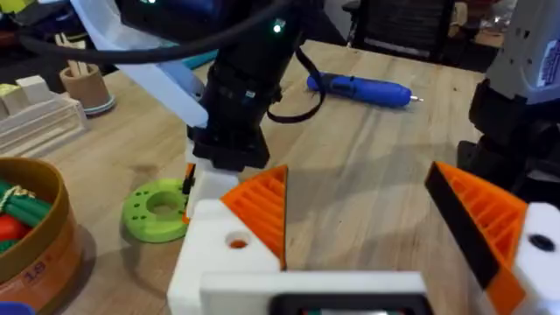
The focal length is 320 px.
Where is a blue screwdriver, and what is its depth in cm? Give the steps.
Position in the image: (381, 93)
Endpoints: (369, 102), (373, 80)
Size in the image = √((373 - 369)² + (102 - 80)²) = 22 px
Physical size ≈ 4.3 cm
Distance from the camera = focal length × physical size / size in the image = 320 × 4.3 / 22 = 62.5 cm
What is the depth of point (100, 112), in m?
0.553
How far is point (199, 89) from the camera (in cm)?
29.1
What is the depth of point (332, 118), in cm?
58.2
